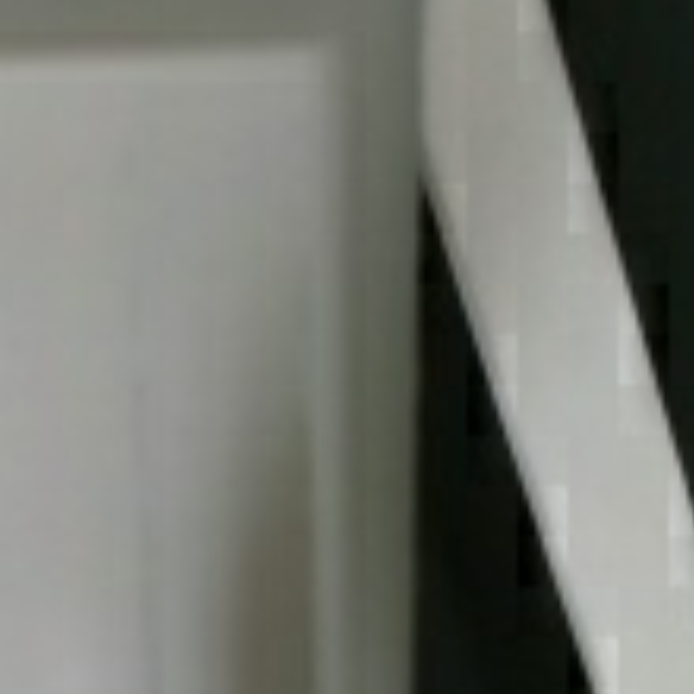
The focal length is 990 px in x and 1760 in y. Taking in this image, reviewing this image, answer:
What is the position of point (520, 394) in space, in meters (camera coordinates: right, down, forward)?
(0.028, 0.004, 0.165)

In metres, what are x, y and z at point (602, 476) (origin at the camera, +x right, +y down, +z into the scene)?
(0.042, 0.012, 0.170)

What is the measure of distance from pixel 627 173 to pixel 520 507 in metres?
0.041

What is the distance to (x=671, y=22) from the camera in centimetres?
18.2

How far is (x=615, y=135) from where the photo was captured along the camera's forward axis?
185mm

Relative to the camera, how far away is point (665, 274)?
0.627 feet

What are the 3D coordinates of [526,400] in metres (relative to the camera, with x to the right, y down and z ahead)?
(0.029, 0.005, 0.165)

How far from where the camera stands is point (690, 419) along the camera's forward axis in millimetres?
198

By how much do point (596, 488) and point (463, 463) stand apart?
0.098 feet

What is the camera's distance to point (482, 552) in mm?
197

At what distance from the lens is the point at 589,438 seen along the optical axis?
0.552 ft

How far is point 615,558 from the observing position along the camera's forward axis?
173 millimetres

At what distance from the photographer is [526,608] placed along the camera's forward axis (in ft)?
0.658

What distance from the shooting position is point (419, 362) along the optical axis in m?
0.188
